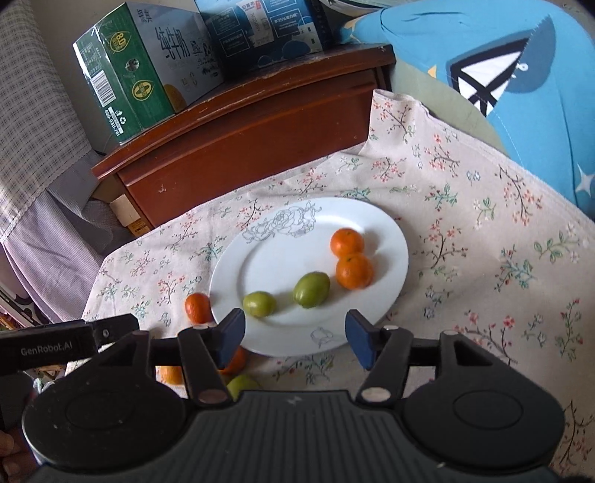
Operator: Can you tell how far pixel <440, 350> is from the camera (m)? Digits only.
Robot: 0.074
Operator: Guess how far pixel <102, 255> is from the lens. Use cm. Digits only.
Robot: 55.7
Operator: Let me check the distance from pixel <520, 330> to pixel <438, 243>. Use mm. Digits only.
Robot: 124
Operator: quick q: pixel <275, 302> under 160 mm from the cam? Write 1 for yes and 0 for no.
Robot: 0
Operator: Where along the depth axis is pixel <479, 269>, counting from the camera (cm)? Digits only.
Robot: 21.3
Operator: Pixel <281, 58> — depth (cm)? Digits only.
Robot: 48.2
